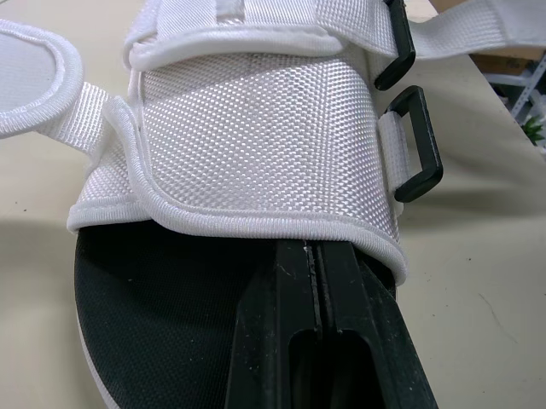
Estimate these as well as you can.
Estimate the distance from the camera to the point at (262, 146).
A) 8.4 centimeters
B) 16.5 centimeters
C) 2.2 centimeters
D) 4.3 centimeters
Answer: A
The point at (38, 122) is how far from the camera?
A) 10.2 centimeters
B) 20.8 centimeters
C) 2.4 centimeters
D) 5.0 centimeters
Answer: A
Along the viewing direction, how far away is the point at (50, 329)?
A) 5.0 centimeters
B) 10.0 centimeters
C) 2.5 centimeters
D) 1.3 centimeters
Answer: B
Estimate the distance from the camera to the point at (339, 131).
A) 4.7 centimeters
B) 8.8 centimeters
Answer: B
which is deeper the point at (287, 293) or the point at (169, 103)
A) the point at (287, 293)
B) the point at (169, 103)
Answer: B
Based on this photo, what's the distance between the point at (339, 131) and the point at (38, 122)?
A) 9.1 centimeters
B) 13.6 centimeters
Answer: A
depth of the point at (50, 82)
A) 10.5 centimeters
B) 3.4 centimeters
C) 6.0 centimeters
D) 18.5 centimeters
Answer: A
